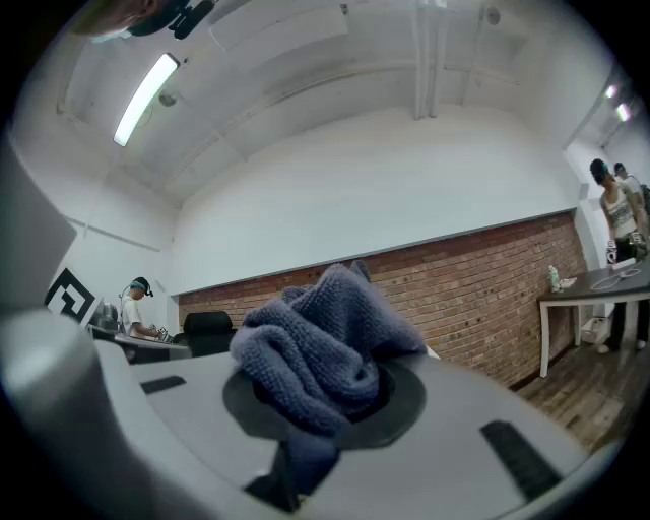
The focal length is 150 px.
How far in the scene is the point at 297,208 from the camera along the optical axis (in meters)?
1.31

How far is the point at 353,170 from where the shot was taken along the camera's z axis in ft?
4.07

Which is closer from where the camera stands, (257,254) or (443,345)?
(443,345)

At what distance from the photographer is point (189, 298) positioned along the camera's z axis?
1.75 m

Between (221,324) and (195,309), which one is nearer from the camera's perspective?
(221,324)

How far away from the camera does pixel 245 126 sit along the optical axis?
1.42 meters

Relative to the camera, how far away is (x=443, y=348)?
84.4cm

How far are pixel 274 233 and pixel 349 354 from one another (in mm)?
1368

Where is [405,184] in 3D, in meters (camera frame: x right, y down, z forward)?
(0.618, -0.598, 1.076)

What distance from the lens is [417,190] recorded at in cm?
103.7

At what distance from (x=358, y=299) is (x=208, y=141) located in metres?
2.67

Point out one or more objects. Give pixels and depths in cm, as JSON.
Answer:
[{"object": "bunched cloth", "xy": [316, 342], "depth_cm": 6.2}]

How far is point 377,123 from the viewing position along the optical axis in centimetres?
132.0

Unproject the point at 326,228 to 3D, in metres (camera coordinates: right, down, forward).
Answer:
(-0.012, -0.244, 1.175)

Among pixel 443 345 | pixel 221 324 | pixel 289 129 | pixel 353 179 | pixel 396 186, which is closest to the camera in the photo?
pixel 443 345

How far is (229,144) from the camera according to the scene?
5.165ft

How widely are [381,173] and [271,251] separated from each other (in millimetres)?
1151

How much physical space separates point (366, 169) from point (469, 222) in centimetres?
93.9
